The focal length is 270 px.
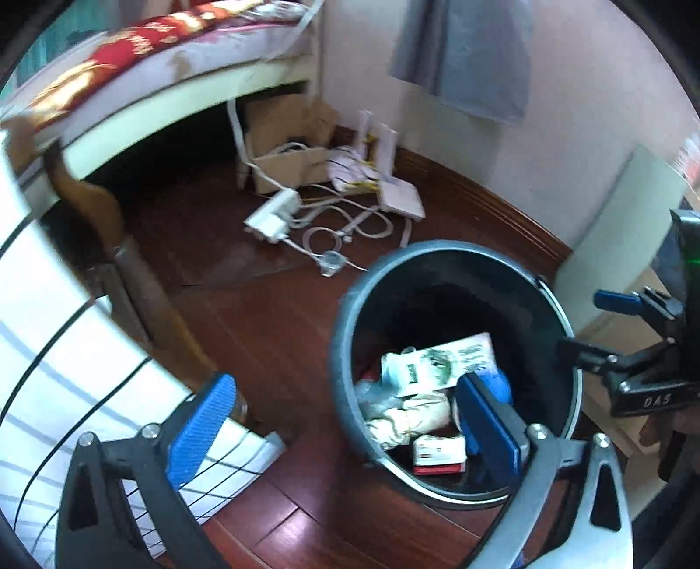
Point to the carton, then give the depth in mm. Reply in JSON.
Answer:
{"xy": [442, 358], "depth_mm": 300}

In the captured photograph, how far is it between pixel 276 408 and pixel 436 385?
0.804 ft

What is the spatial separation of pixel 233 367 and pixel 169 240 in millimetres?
406

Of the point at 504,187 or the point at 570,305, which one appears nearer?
the point at 570,305

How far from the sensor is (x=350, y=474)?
336 millimetres

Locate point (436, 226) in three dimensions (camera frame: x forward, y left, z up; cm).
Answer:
(62.4, -23.7, 18.2)

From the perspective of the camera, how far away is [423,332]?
0.354 metres

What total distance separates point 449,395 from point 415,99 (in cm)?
72.3

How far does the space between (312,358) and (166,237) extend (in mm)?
514

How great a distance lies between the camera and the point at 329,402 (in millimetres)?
397

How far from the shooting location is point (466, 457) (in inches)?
9.00

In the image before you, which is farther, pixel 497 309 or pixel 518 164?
pixel 518 164

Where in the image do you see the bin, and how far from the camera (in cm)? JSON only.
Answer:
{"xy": [350, 315], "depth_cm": 20.5}

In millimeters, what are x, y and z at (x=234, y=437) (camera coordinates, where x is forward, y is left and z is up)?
(173, 82, -105)

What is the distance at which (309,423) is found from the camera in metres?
0.378

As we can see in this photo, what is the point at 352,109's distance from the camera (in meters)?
0.714

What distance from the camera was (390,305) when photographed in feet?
0.951

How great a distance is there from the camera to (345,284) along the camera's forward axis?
51.6cm

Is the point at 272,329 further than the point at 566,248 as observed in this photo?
No
